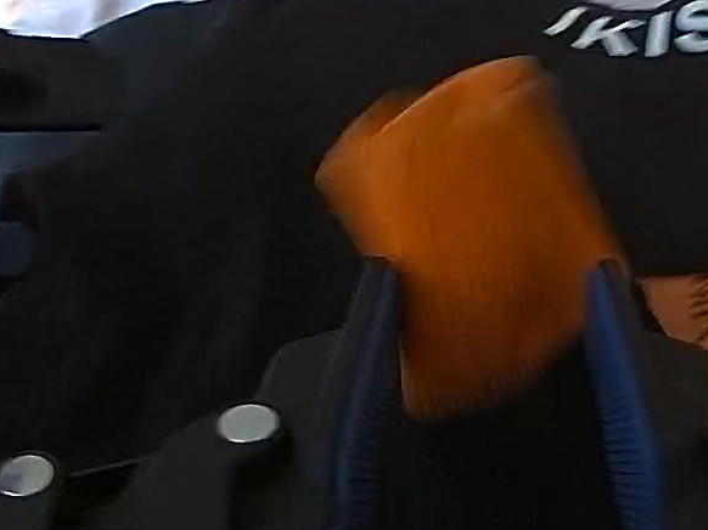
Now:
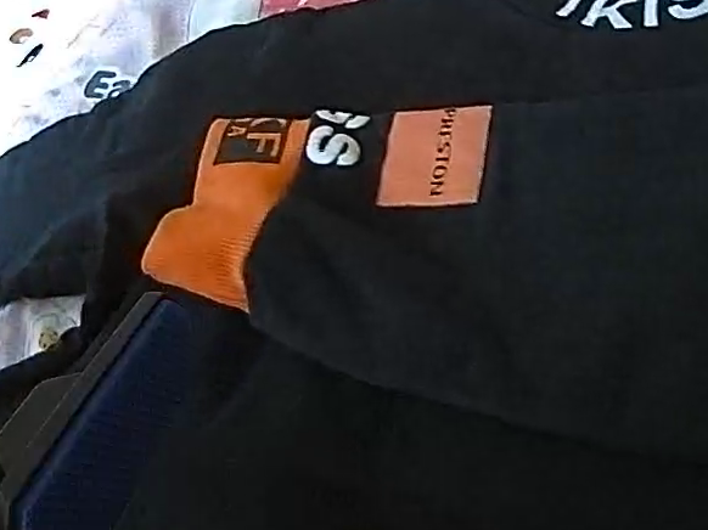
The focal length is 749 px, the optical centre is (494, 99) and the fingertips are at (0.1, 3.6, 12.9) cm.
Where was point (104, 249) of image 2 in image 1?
[0, 224]
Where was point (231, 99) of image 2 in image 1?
[168, 76]
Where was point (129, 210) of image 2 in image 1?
[30, 189]
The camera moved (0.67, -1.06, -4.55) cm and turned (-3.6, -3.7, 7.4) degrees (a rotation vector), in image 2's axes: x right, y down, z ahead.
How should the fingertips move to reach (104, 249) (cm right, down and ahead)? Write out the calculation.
Same point in image 1: (0, 224)
Lens distortion: too large to triangulate
Estimated depth ~ 28.3 cm
Right of the camera ~ -16.6 cm
Down from the camera ~ 6.4 cm
From the fingertips = (right, down, depth) - fingertips = (-16.6, 6.4, 28.3) - (0.1, 3.6, 12.9) = (-16.7, 2.8, 15.4) cm
Between the fingers? no
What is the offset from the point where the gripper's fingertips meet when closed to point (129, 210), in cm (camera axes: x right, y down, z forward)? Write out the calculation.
Same point in image 1: (30, 189)
Lens distortion: too large to triangulate
Estimated depth ~ 29.9 cm
Right of the camera ~ -16.1 cm
Down from the camera ~ 4.9 cm
From the fingertips = (right, down, depth) - fingertips = (-16.1, 4.9, 29.9) - (0.1, 3.6, 12.9) = (-16.2, 1.3, 17.0) cm
Between the fingers? no
